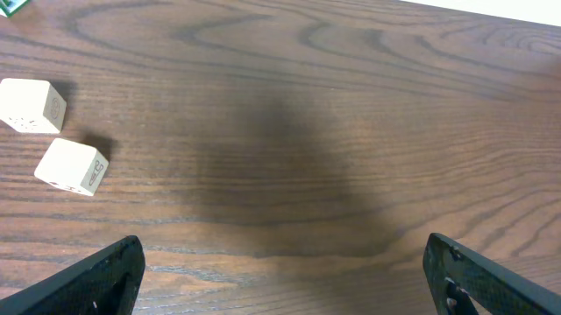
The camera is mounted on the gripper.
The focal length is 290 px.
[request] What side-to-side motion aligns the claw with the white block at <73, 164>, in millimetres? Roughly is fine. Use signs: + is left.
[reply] 146
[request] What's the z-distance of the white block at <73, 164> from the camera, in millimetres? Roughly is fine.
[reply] 201
